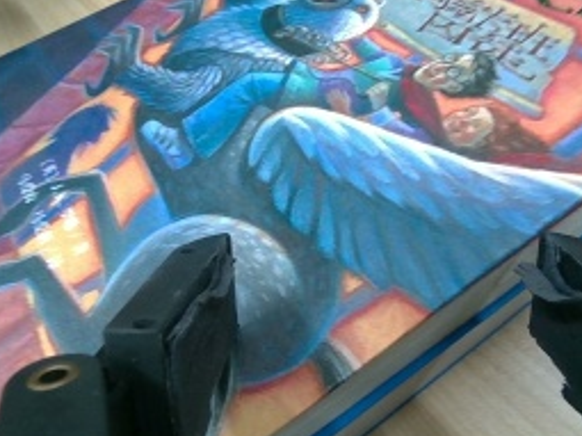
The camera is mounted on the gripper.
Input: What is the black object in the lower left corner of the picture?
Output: It is a part of the gripper, seen at the edge of the camera's view.
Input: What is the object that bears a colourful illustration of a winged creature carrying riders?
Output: A book
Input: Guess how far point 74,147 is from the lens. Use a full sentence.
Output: In this image, the depth of point 74,147 is roughly 0.152 metres.
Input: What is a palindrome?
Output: A palindrome is a word or phrase that reads the same forwards and backwards.
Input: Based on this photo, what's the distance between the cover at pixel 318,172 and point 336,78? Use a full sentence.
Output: Between the cover at pixel 318,172 and point 336,78, the distance is 0.035 metres.
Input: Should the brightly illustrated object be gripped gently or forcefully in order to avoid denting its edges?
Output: Gently
